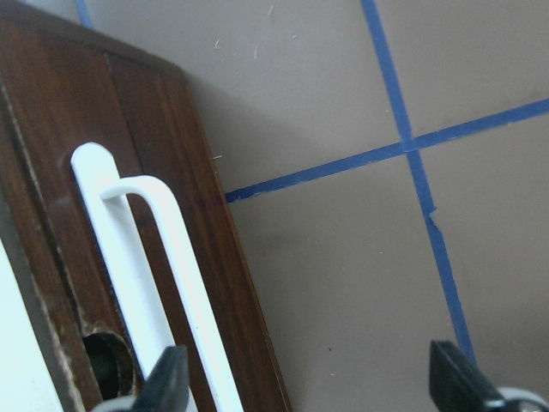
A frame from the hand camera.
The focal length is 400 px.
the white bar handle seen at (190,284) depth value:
19.6 centimetres
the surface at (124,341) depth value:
18.4 centimetres
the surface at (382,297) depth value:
33.0 centimetres
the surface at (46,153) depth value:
17.1 centimetres
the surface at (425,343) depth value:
32.6 centimetres
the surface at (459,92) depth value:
29.4 centimetres
